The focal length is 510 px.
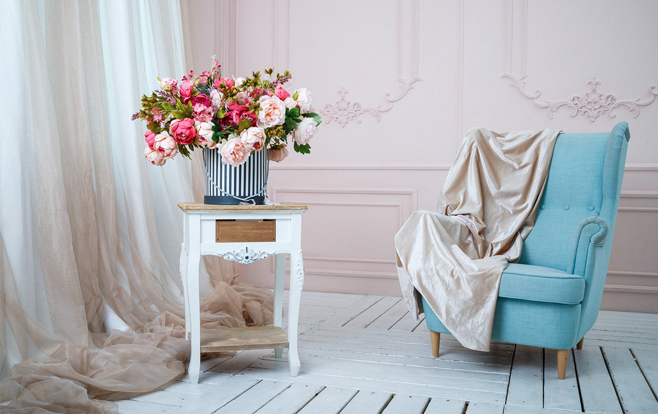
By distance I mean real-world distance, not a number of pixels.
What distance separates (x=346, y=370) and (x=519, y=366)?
2.28 feet

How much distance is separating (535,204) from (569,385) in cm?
84

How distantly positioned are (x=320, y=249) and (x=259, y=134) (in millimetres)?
2072

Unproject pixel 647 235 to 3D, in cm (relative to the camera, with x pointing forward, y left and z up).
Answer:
(309, -191, -17)

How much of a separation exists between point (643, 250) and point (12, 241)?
326 cm

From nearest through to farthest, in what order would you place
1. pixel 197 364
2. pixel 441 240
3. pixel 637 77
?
1. pixel 197 364
2. pixel 441 240
3. pixel 637 77

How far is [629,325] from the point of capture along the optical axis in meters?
2.77

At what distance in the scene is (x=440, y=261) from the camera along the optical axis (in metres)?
2.07

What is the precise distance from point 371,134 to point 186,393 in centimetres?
232

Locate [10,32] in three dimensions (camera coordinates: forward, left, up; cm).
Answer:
(182, 113, 62)

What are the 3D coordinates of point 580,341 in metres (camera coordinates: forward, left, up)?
(2.28, -1.11, -0.60)

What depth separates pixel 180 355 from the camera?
190cm

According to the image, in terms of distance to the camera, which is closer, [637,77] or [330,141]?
[637,77]

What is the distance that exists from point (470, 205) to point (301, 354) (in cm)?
105

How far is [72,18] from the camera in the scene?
2.18 m

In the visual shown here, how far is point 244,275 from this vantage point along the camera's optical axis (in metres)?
3.87

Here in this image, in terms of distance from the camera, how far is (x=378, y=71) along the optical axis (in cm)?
355

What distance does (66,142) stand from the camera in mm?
2129

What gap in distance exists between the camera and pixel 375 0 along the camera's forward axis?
354 cm

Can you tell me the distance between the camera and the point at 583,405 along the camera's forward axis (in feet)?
5.43

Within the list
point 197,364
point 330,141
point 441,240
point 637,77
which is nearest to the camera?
point 197,364

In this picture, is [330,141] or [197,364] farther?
[330,141]

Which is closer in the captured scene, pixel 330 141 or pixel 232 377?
pixel 232 377
